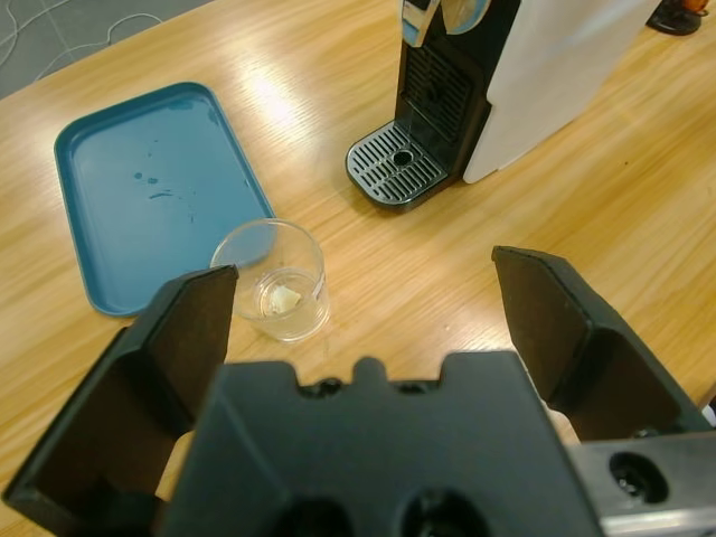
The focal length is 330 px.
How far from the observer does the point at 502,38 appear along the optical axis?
0.629 ft

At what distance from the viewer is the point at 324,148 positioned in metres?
0.35

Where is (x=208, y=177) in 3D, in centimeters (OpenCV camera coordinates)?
(-15.7, -11.3, 33.3)

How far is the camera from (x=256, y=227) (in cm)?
24.3

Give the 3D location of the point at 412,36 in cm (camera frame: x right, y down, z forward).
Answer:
(2.9, -15.9, 20.7)

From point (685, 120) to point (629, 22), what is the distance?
208 millimetres

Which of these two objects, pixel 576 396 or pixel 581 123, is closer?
pixel 576 396

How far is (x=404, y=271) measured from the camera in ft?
1.00

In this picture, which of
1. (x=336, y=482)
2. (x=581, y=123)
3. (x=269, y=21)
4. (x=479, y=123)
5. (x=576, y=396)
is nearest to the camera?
(x=336, y=482)

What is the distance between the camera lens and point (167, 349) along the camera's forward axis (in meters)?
0.08

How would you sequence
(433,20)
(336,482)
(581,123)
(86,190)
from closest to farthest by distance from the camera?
(336,482), (433,20), (86,190), (581,123)

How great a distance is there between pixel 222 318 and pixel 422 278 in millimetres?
220

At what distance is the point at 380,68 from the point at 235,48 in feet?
0.58

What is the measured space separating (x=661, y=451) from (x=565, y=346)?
0.04 meters

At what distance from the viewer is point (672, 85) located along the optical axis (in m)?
0.40

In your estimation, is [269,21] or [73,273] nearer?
[73,273]

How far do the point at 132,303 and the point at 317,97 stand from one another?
28.6 cm

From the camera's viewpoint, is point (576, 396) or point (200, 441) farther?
point (576, 396)

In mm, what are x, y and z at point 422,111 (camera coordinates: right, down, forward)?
(49, -155, 289)

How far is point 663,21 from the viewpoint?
42.5cm

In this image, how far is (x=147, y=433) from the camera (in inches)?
3.00

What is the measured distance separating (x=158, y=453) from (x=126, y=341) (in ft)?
0.10

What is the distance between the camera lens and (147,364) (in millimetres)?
73
